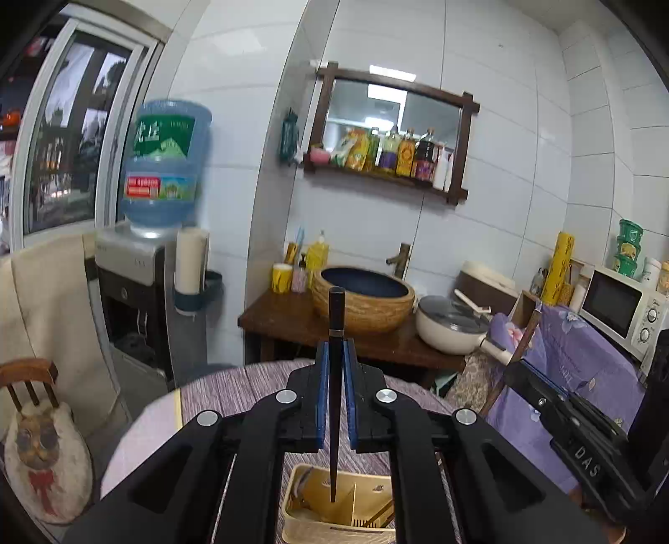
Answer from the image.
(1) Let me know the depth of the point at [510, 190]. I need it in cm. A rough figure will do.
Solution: roughly 100 cm
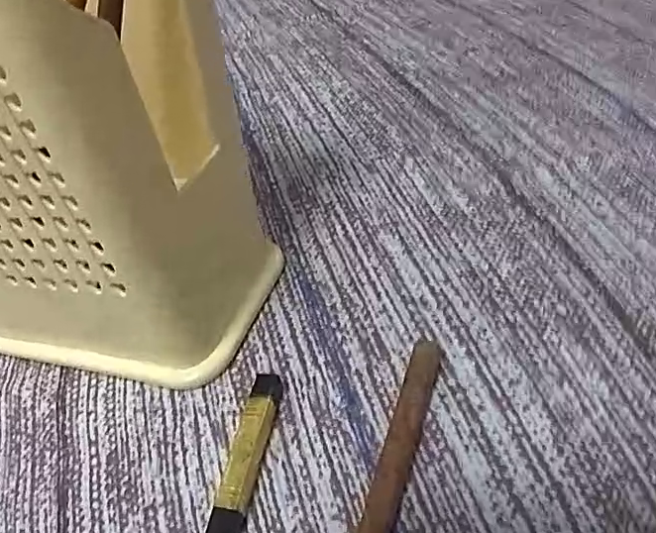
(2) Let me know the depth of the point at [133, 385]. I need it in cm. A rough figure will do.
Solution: roughly 18 cm
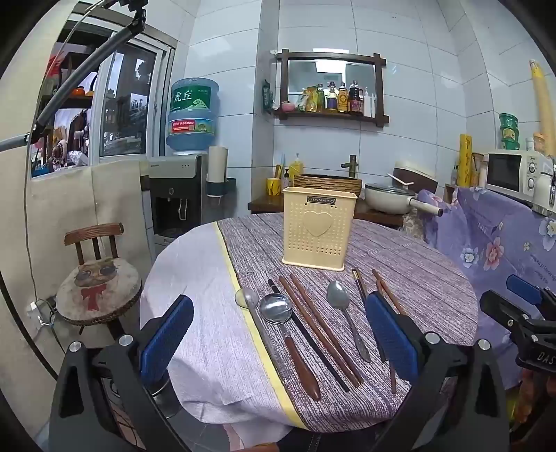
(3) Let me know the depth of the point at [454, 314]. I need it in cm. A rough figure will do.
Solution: roughly 26 cm
